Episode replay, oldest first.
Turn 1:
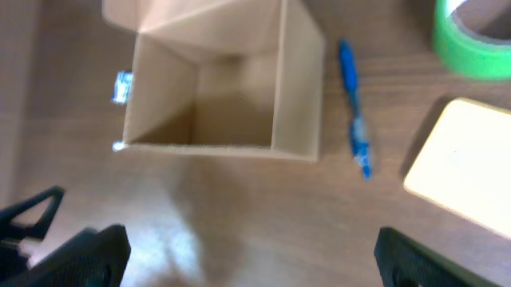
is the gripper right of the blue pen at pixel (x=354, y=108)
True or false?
false
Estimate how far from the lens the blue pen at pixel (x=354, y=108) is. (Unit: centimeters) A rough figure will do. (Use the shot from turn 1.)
about 26cm
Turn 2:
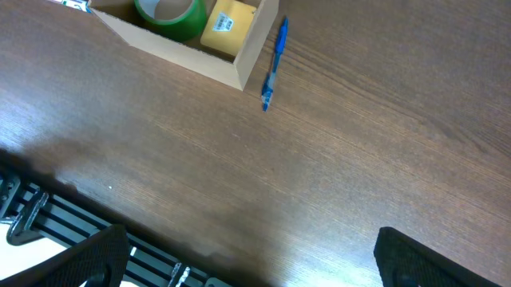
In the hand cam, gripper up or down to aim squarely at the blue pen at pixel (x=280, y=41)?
up
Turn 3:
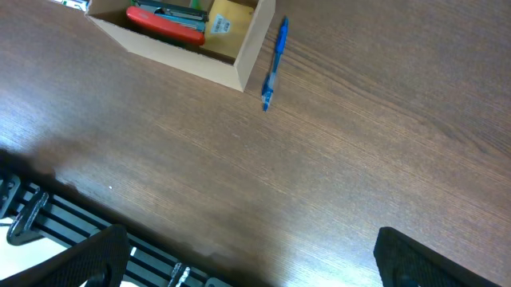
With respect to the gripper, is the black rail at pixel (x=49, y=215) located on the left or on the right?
left
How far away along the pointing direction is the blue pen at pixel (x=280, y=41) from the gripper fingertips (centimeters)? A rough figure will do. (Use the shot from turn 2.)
about 34cm
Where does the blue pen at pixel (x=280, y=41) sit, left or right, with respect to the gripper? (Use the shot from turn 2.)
right
